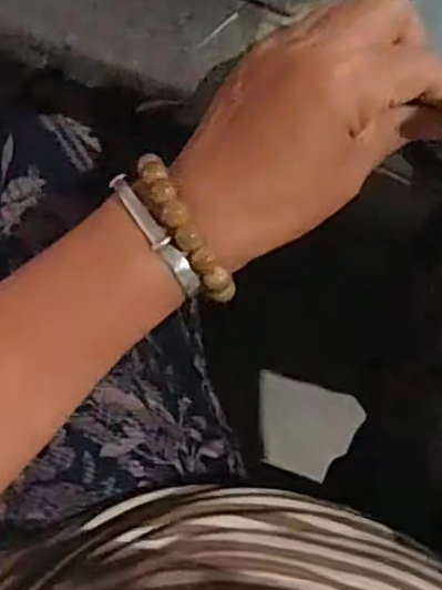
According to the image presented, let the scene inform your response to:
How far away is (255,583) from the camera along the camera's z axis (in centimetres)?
37.4

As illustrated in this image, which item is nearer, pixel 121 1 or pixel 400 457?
pixel 121 1

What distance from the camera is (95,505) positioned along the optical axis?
1.470ft

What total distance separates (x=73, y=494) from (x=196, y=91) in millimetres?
254

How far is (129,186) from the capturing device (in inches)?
12.24

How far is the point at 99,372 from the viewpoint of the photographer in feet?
1.024

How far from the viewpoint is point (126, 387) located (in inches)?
17.93

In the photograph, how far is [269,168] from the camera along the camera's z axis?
28.9 centimetres

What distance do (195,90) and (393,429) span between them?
11.06 inches

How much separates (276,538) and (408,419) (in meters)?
0.137

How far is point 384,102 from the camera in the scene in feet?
0.936

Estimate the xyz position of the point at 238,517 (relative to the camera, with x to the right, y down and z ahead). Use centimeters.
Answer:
(0.9, 12.6, 42.1)

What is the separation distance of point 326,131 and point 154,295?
0.330ft

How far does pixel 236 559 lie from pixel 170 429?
0.109m

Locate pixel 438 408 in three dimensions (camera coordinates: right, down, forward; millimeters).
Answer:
(136, 70, 468)

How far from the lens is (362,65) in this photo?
28.1 cm

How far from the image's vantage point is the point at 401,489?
49.7cm

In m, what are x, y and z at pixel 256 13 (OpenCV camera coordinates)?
(0.018, -0.141, 0.349)

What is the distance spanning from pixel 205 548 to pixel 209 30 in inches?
10.82
